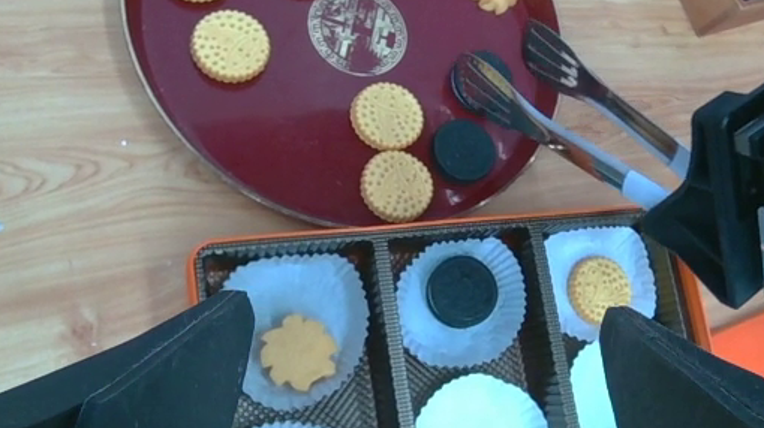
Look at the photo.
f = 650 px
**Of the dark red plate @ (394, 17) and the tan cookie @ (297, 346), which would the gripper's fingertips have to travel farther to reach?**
dark red plate

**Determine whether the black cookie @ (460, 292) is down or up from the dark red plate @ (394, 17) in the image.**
down

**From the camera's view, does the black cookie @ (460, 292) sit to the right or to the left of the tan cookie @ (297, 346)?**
right

